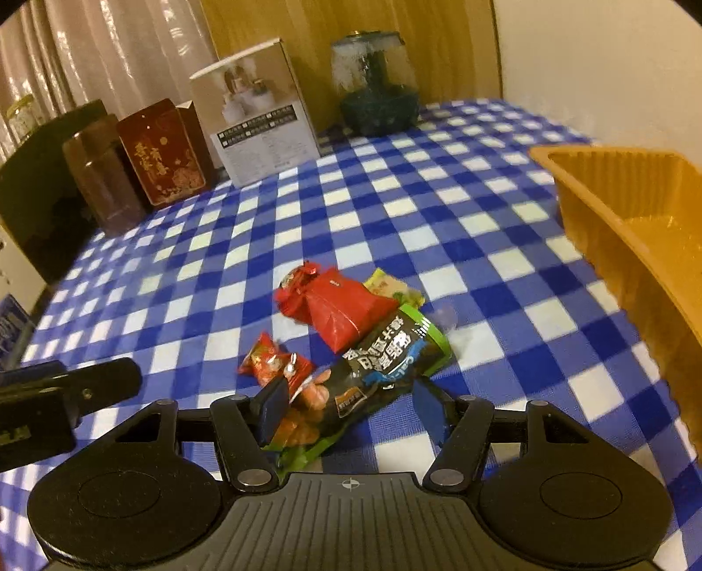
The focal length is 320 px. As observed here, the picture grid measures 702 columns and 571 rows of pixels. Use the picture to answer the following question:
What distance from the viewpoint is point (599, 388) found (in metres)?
0.138

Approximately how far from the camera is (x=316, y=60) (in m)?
0.438

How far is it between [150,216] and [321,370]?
447 mm

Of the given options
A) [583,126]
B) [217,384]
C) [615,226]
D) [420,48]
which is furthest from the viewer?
[420,48]

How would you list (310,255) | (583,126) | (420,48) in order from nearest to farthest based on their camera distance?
1. (310,255)
2. (583,126)
3. (420,48)

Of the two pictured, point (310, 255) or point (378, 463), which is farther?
point (310, 255)

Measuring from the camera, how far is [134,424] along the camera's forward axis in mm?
69

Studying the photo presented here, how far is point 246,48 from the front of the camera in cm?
39.7

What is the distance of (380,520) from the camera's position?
47 millimetres

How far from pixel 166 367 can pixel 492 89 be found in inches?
27.90

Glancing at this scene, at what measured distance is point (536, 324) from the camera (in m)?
0.179

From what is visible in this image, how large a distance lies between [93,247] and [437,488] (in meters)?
0.635

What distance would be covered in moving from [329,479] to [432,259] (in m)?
0.205

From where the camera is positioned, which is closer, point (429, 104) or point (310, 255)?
point (310, 255)

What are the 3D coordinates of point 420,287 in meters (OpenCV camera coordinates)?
(0.048, -0.012, 0.223)

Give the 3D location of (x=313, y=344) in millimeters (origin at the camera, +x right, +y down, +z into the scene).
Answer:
(-23, 26, 209)

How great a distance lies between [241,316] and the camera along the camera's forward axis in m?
0.247

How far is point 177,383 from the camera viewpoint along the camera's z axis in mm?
212

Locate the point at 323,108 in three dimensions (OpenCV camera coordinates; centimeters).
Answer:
(-4.7, -34.1, 50.1)

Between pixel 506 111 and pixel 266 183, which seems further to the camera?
pixel 506 111

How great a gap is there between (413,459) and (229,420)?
101mm

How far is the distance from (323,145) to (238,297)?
324 millimetres

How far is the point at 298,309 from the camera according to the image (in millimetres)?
212
